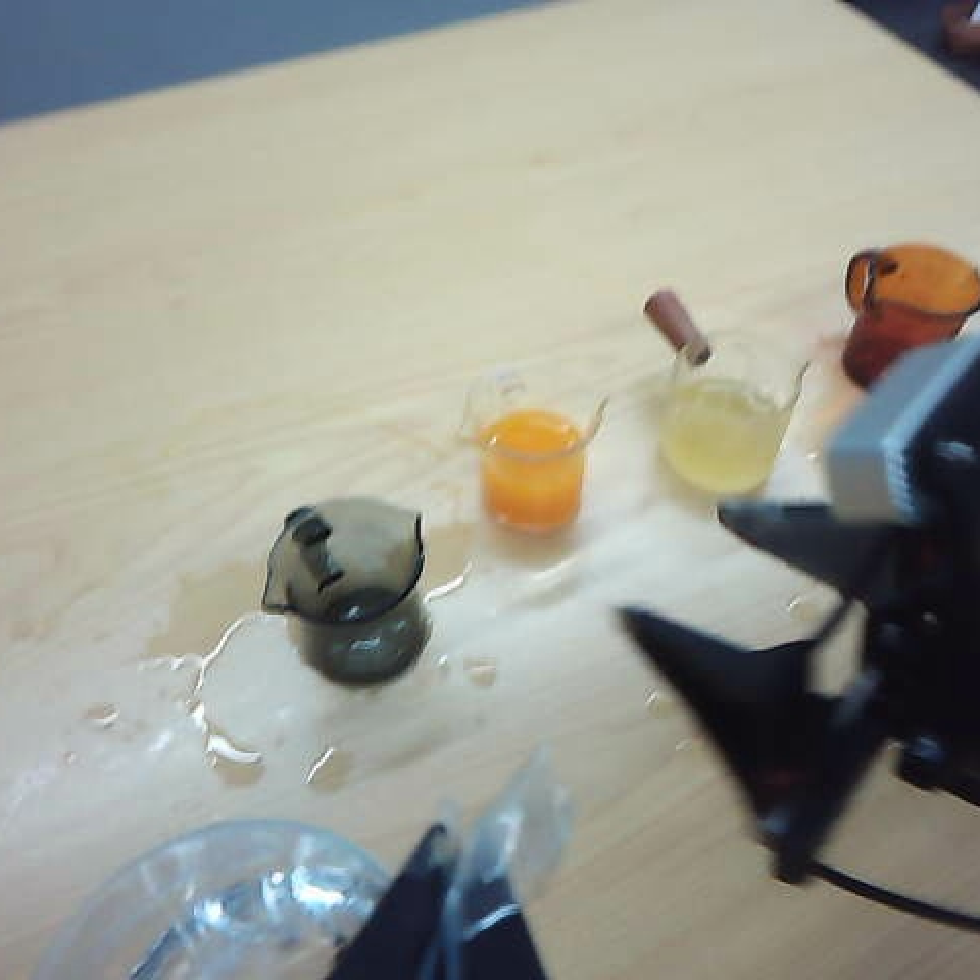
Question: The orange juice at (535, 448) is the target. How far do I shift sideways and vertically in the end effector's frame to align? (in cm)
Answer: It's 0.1 centimetres right and 11.1 centimetres down in the gripper's frame.

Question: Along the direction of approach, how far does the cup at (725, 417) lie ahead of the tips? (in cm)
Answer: 36.5 centimetres ahead.

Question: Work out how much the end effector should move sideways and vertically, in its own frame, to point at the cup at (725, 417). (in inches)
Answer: The sideways and vertical offset from the gripper's axis to the cup at (725, 417) is 3.8 inches right and 4.5 inches down.

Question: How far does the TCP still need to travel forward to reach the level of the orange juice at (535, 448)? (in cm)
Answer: About 32.3 centimetres.

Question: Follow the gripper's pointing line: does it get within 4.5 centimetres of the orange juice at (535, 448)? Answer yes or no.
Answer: no

